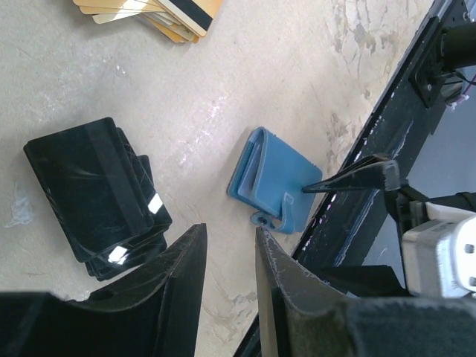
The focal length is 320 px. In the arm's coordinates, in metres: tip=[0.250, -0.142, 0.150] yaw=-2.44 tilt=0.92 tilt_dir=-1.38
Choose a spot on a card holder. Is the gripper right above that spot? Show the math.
Card holder: pixel (274, 172)
Where the gripper would land: (154, 203)
Offset right in the image ≈ 0.128 m
Offset up in the image ≈ 0.020 m
Image right, in the arm's axes = (cos(yaw), sin(yaw)) = (cos(-2.44), sin(-2.44)) = (-0.764, -0.645)
Image up, in the arm's axes = (-sin(yaw), cos(yaw)) = (0.645, -0.764)
Move = offset right * image right + offset up * image up = 0.128 * (-0.764, -0.645) + 0.020 * (0.645, -0.764) = (-0.085, -0.098) m
Goal = tip + move = (0.250, -0.142) + (-0.085, -0.098) = (0.165, -0.240) m
Distance to move = sqrt((-0.085)^2 + (-0.098)^2) = 0.130 m
Lined up (within 0.02 m)? 0.130 >= 0.02, so no
